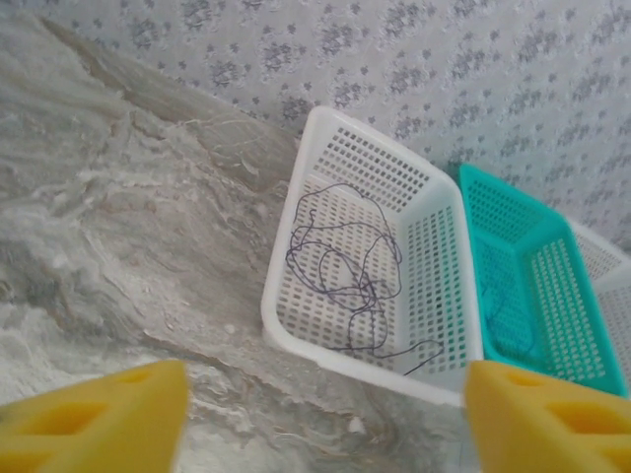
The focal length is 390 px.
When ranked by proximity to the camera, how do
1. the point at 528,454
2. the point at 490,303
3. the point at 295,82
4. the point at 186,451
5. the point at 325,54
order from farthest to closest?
the point at 490,303, the point at 295,82, the point at 325,54, the point at 186,451, the point at 528,454

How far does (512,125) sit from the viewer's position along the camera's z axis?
1.997 feet

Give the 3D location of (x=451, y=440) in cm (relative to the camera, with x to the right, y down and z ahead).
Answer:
(16.5, 25.7, 48.4)

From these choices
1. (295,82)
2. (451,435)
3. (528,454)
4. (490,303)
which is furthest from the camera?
(490,303)

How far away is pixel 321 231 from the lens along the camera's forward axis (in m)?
0.544

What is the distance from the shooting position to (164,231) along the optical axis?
1.423 feet

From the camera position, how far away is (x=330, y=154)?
1.865 ft

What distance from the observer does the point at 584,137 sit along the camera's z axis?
2.027 ft

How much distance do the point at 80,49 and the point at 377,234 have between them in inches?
18.83

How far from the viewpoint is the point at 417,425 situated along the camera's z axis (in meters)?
0.471

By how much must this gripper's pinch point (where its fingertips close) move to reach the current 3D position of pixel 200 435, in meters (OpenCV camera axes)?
(-0.111, 0.146, 0.259)

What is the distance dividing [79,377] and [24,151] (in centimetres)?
24.5

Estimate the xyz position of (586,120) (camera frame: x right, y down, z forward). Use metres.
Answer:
(0.413, -0.181, 0.594)

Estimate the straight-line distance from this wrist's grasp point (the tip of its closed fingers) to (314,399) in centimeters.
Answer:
35.9

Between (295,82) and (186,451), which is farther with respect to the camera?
(295,82)

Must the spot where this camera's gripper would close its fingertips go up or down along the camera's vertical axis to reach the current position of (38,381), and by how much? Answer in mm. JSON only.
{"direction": "down", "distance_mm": 84}

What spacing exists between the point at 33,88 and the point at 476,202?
2.209 feet

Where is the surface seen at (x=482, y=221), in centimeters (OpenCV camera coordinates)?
(30.5, -3.0, 72.6)

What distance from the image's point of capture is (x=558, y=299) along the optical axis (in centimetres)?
65.2

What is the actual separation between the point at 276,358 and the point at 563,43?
540mm

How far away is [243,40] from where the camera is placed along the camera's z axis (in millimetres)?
528

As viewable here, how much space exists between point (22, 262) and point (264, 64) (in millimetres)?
391

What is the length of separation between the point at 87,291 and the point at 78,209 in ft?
0.302

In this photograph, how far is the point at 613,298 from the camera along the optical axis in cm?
81.7

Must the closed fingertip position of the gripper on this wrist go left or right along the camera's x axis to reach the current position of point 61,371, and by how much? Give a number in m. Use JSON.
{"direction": "left", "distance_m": 0.220}

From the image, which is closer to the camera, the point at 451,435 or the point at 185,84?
the point at 451,435

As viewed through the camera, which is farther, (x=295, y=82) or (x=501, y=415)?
(x=295, y=82)
